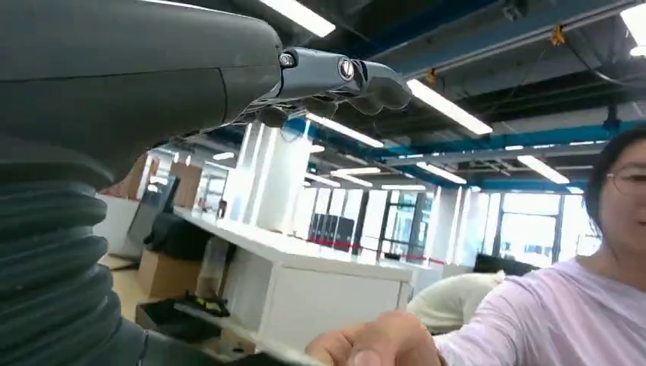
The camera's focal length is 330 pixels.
range to the surface at (222, 268):
1004 mm.
